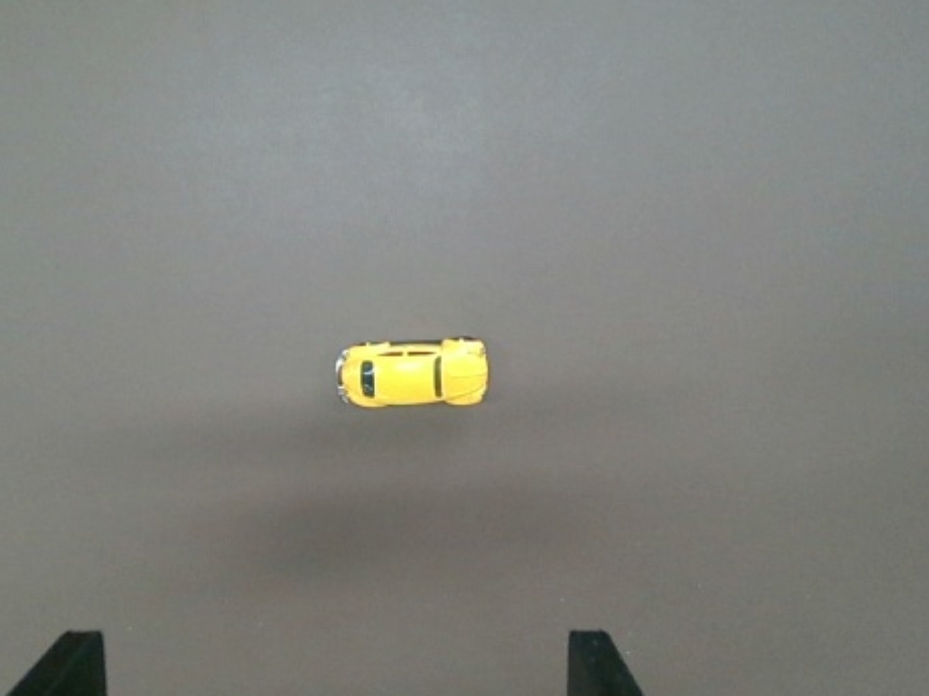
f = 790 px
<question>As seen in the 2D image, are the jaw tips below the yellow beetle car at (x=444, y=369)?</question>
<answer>Yes.</answer>
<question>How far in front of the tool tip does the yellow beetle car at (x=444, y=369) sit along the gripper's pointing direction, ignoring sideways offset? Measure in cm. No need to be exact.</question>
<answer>The yellow beetle car at (x=444, y=369) is 40 centimeters ahead.</answer>
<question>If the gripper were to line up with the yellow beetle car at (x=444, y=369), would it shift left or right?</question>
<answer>From what I can see, right.</answer>
